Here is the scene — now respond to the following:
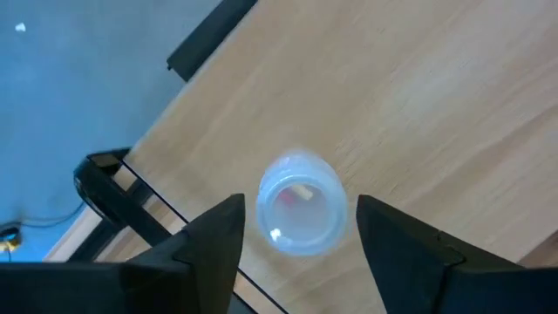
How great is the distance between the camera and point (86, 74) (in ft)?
2.91

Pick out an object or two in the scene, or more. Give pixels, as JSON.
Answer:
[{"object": "clear bottle", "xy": [301, 214]}]

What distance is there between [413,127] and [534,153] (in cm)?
6.4

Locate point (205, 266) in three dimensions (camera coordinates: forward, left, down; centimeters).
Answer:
(6.4, 1.7, 2.4)

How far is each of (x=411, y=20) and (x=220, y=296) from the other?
147 millimetres

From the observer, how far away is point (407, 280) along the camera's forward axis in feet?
0.24

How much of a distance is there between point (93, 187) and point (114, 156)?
0.03 metres

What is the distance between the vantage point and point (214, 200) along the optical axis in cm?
15.6

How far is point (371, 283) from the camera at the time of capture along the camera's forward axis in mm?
158

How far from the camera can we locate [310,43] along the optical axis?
14.1 centimetres

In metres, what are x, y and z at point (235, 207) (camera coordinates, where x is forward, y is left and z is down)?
(0.092, 0.015, 0.015)

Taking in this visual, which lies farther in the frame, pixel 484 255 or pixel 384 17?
pixel 384 17

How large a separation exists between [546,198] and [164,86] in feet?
2.98

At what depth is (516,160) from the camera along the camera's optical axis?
148mm

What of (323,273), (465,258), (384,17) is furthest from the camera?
(323,273)

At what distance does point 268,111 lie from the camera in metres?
0.15

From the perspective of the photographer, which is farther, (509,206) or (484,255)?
(509,206)

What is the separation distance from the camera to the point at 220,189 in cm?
15.5
